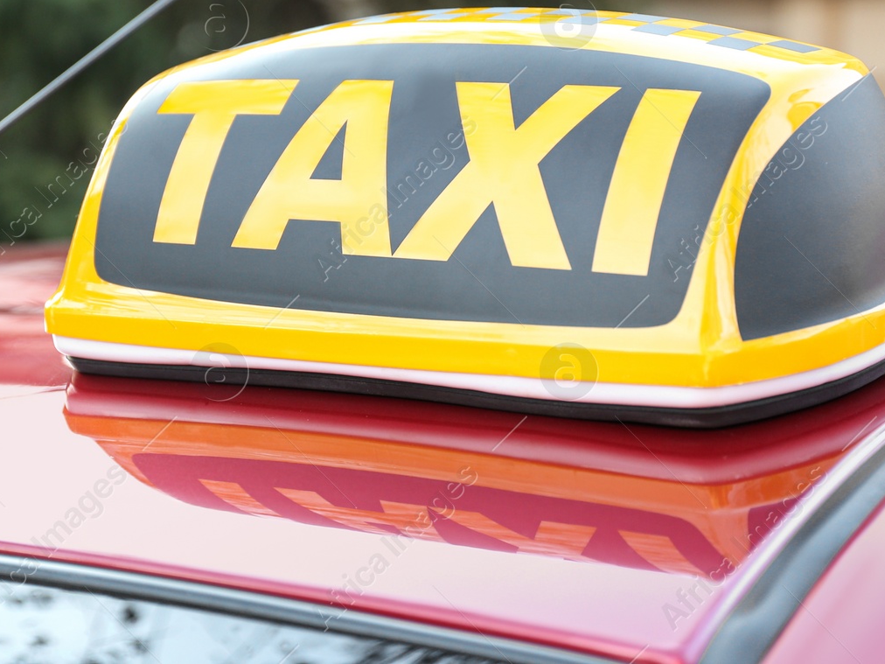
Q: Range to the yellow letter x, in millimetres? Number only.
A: 794
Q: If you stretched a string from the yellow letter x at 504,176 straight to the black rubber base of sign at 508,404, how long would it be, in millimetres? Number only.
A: 93
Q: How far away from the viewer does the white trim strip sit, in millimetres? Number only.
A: 774
